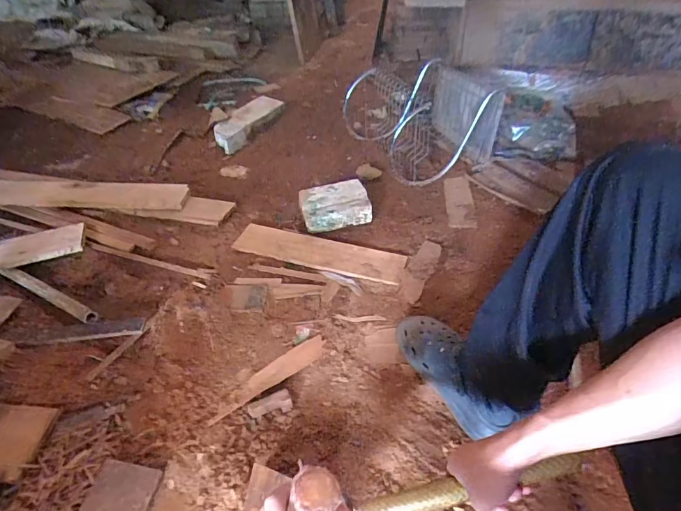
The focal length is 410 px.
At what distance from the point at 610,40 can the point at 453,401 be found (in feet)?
5.74

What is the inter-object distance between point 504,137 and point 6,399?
1.50 m

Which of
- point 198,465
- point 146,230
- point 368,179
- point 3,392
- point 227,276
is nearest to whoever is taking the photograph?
point 198,465

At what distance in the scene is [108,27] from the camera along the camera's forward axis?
2323mm

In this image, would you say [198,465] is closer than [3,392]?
Yes

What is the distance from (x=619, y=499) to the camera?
2.010 ft

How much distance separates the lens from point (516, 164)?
52.38 inches

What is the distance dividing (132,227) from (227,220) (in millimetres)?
242

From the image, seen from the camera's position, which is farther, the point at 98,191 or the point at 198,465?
the point at 98,191

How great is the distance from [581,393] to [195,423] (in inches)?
22.03

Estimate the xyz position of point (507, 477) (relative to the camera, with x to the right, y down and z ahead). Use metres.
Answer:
(0.173, 0.229, 0.427)

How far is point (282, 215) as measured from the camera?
3.792 ft

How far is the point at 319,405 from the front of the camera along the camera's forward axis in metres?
0.70

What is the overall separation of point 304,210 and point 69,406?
2.025ft

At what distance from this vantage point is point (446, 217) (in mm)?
1103

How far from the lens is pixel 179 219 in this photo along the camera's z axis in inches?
41.96

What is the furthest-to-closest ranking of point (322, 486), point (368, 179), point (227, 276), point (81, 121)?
point (81, 121) > point (368, 179) > point (227, 276) > point (322, 486)

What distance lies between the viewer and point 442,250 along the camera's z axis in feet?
3.29

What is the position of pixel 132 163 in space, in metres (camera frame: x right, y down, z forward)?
(-0.675, -0.298, 1.327)

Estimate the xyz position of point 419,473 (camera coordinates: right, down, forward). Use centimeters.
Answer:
(11.7, 32.4, 61.2)

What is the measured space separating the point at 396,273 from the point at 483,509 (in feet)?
1.74

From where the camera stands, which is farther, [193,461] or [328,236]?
[328,236]

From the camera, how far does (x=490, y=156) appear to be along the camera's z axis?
1.32m
